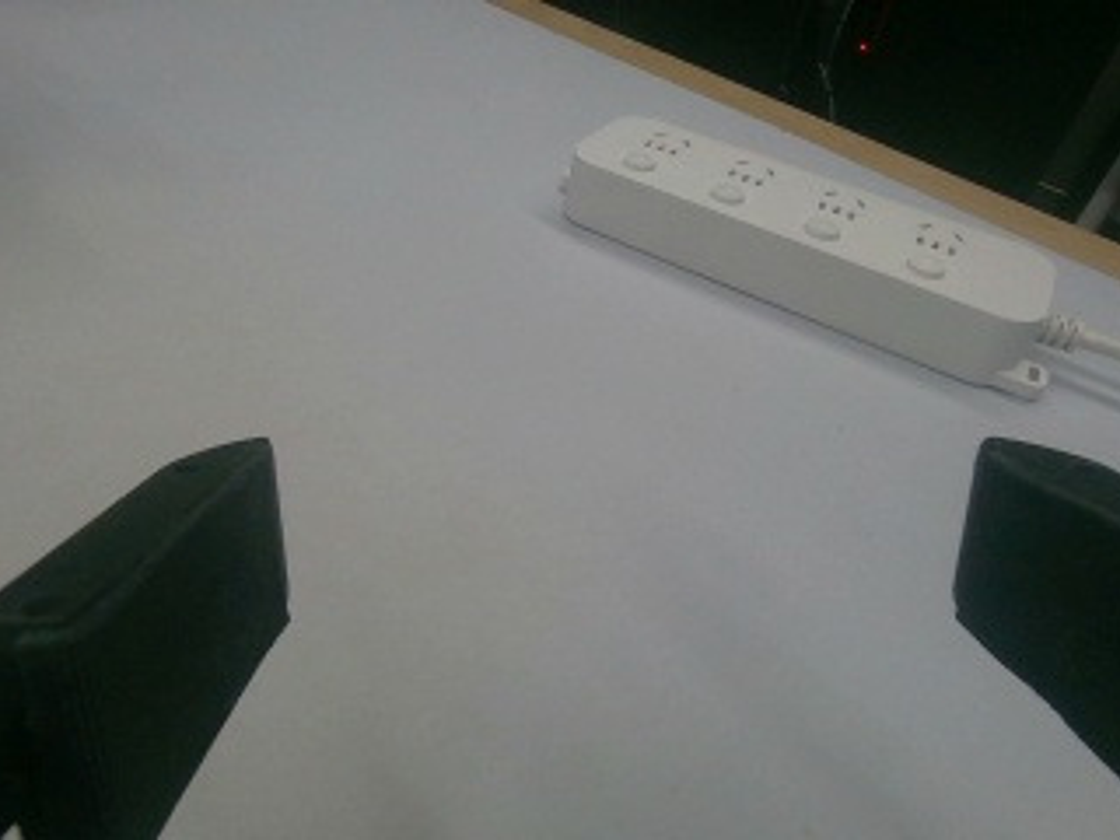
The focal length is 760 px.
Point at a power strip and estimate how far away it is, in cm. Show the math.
Location: (939, 288)
Endpoints: (573, 169), (1040, 328)
Apparent size = √((1040 − 573)² + (328 − 169)²) = 493 px
Actual size ≈ 19.0 cm
Depth = focal length × actual size ÷ apparent size = 760 × 19.0 ÷ 493 = 29.3 cm
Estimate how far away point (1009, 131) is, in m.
1.65
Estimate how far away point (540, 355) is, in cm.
27.7
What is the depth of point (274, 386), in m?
0.25
